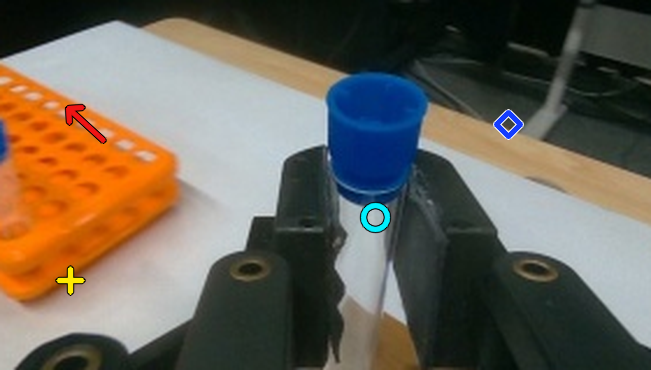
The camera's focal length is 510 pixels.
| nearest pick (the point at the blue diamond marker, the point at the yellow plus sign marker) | The point at the yellow plus sign marker |
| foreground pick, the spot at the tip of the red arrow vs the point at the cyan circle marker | The point at the cyan circle marker |
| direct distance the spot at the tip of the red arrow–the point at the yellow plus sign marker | 142 mm |
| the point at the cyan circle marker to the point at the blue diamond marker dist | 1718 mm |
